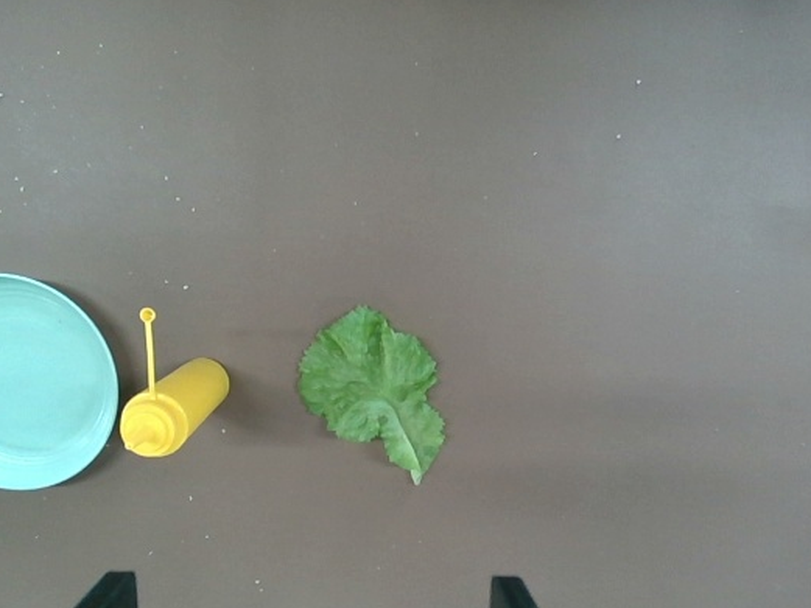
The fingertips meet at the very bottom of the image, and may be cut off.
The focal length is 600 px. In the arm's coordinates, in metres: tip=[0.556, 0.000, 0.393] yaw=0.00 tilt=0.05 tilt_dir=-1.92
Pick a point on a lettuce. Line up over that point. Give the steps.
Lettuce: pixel (366, 375)
Spot straight below the gripper: (349, 367)
Gap right in the image ~ 0.015 m
Gap up in the image ~ -0.007 m
Image right, in the arm's axes = (cos(yaw), sin(yaw)) = (cos(0.00), sin(0.00)) = (1.000, 0.000)
Image up, in the arm's axes = (-sin(yaw), cos(yaw)) = (0.000, 1.000)
Move = gap right * image right + gap up * image up = 0.015 * (1.000, 0.000) + (-0.007) * (0.000, 1.000) = (0.015, -0.007) m
Goal = tip + move = (0.556, 0.000) + (0.015, -0.007) = (0.571, -0.007) m
Length of the move = sqrt(0.015**2 + (-0.007)**2) = 0.017 m
Lined up to begin with (within 0.02 m)? 0.017 < 0.02, so yes
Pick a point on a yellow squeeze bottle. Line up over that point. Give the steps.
Yellow squeeze bottle: pixel (162, 415)
Spot straight below the gripper: (349, 367)
Gap right in the image ~ -0.125 m
Gap up in the image ~ -0.009 m
Image right, in the arm's axes = (cos(yaw), sin(yaw)) = (cos(0.00), sin(0.00)) = (1.000, 0.000)
Image up, in the arm's axes = (-sin(yaw), cos(yaw)) = (0.000, 1.000)
Move = gap right * image right + gap up * image up = -0.125 * (1.000, 0.000) + (-0.009) * (0.000, 1.000) = (-0.125, -0.009) m
Goal = tip + move = (0.556, 0.000) + (-0.125, -0.009) = (0.431, -0.009) m
Length of the move = sqrt((-0.125)**2 + (-0.009)**2) = 0.125 m
Lined up to begin with (within 0.02 m)? 0.125 >= 0.02, so no
